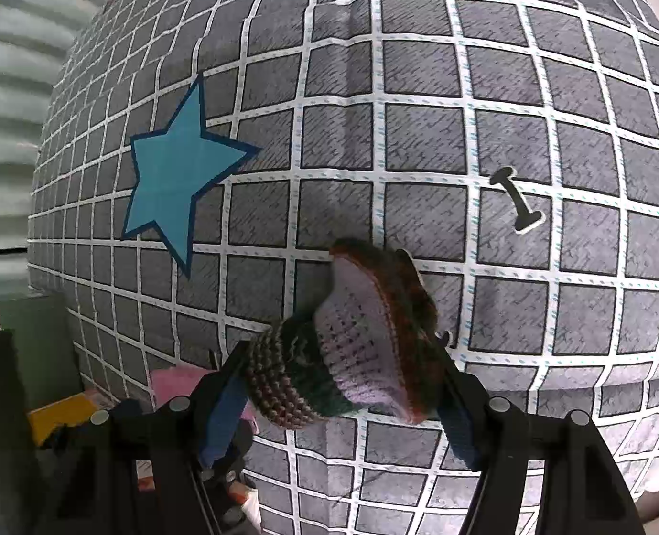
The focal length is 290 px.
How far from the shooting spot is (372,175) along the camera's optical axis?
5.03 inches

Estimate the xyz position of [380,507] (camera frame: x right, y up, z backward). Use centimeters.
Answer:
(3.1, -15.2, -14.0)

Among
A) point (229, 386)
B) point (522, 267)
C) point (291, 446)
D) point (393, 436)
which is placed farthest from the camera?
point (291, 446)

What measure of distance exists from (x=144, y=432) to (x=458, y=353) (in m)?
0.13

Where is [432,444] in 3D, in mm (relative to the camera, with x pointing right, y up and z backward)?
(52, -92, -125)

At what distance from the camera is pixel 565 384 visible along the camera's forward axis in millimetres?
102

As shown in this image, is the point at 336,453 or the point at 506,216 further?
the point at 336,453

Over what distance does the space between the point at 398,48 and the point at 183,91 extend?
0.15 meters

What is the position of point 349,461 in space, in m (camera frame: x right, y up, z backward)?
(0.011, -0.110, -0.142)

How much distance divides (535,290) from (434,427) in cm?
8.2

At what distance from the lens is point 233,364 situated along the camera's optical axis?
0.10 meters

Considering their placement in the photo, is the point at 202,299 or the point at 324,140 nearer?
the point at 324,140

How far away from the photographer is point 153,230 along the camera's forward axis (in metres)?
0.18

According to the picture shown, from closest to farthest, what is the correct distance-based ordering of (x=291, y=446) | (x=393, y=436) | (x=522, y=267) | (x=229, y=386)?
(x=229, y=386) < (x=522, y=267) < (x=393, y=436) < (x=291, y=446)

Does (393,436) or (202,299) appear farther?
(202,299)

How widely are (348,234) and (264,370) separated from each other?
0.07 m

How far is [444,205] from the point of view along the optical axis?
11.9 cm

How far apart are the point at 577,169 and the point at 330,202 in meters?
0.12

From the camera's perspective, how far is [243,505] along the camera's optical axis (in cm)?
14.7

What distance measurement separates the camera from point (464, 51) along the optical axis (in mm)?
106

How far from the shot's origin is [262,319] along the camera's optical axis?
0.495 ft

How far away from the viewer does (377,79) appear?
0.399 ft

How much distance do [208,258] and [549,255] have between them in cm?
17.7
